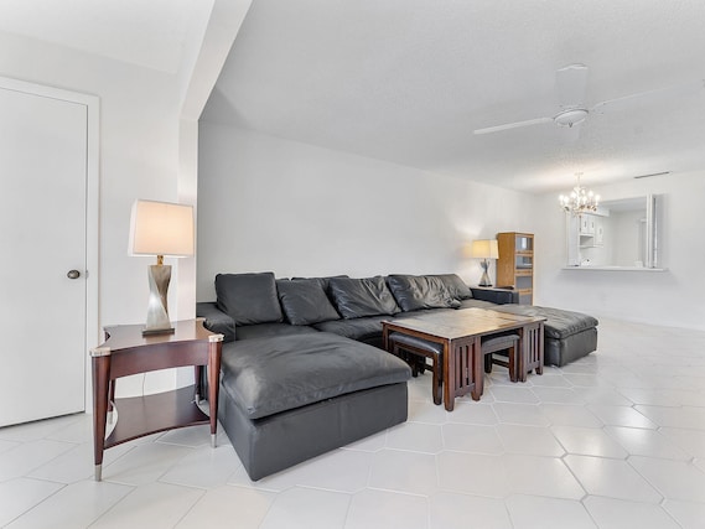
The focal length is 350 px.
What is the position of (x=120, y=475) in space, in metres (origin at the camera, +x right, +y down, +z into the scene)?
(-1.09, 0.99, 1.64)

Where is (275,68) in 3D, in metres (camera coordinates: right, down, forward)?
(-0.50, -1.28, 2.27)

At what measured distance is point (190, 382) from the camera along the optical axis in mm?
2442

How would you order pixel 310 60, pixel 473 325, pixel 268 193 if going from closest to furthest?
pixel 310 60 → pixel 473 325 → pixel 268 193

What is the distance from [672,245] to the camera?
504 cm

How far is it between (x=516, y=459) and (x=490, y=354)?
50.4 inches

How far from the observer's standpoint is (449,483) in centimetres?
157

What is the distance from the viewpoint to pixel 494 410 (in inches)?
91.3

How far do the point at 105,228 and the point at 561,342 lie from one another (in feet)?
12.4

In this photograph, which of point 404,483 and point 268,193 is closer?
point 404,483

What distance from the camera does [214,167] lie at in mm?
3252

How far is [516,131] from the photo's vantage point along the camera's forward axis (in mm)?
3275

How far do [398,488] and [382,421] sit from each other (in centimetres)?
48

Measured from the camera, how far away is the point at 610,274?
5.70 m

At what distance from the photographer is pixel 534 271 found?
651 cm

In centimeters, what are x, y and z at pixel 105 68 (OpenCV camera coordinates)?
(-162, -128, 228)

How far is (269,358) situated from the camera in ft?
6.27

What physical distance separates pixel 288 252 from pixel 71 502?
8.45ft

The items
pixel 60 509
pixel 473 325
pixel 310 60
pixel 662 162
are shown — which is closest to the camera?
pixel 60 509

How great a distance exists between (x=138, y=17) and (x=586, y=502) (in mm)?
3249

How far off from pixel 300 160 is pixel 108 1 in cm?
211

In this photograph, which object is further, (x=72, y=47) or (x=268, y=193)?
(x=268, y=193)
